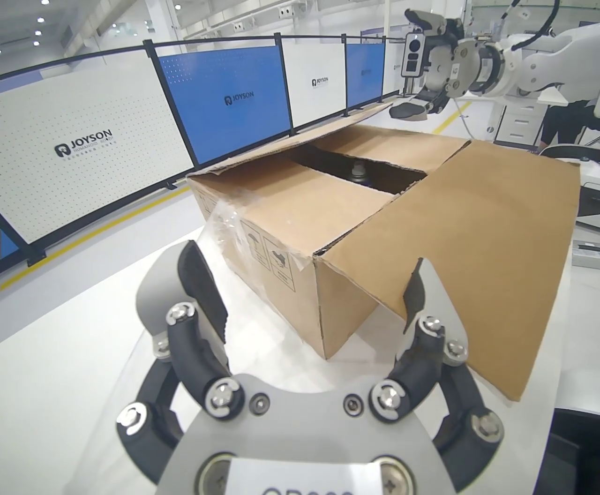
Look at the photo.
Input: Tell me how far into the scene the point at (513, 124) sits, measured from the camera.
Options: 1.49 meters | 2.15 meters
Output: 2.15 meters
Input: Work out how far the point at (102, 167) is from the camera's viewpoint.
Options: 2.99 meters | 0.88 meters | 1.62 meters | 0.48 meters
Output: 1.62 meters
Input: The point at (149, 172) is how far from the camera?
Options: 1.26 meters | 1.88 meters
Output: 1.88 meters
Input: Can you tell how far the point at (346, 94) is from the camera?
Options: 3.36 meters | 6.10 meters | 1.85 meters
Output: 3.36 meters
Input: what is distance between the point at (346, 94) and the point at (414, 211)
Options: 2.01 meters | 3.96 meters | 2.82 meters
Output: 3.96 meters
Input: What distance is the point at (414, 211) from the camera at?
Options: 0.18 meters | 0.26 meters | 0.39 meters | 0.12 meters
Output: 0.18 meters
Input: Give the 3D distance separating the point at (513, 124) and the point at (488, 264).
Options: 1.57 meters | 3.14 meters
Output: 3.14 meters
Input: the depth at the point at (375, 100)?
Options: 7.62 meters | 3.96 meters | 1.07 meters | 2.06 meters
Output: 3.96 meters
